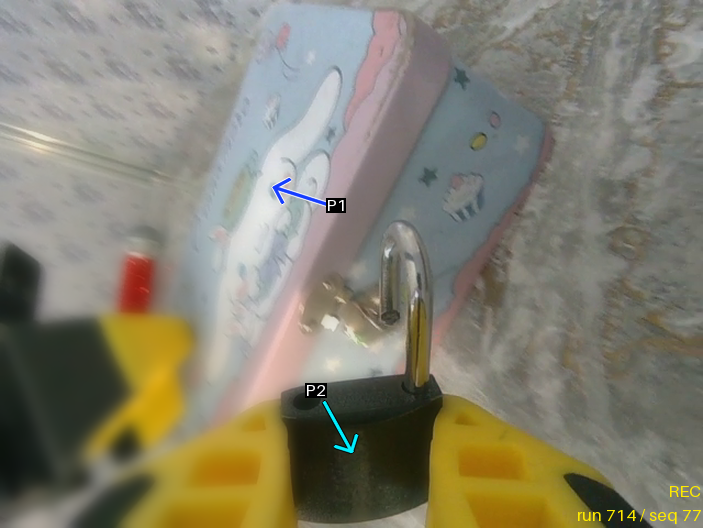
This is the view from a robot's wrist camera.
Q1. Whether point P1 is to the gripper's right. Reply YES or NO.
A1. NO.

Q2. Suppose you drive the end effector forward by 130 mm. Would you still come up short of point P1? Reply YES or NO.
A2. NO.

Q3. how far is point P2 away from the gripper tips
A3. About 14 mm.

